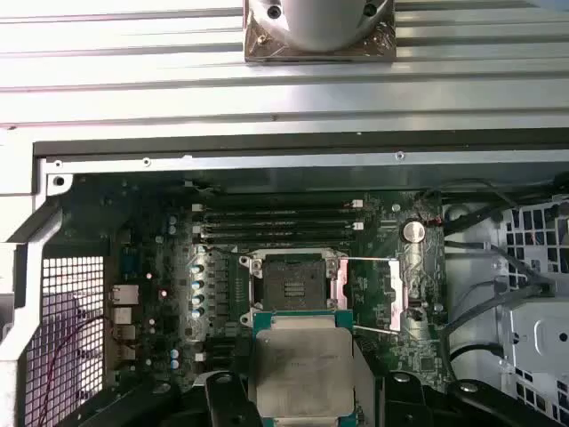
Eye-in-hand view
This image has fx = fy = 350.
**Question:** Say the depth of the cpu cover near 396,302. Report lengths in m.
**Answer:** Approximately 0.284m

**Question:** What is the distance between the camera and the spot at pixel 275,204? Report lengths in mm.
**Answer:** Approximately 337mm

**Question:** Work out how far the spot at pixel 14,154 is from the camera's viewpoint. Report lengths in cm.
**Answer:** Approximately 19.6cm

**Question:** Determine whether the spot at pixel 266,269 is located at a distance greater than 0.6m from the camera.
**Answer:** Nope

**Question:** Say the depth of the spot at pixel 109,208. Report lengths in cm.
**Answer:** Approximately 26.5cm

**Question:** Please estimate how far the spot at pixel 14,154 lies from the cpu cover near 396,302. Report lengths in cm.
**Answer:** Approximately 27.9cm

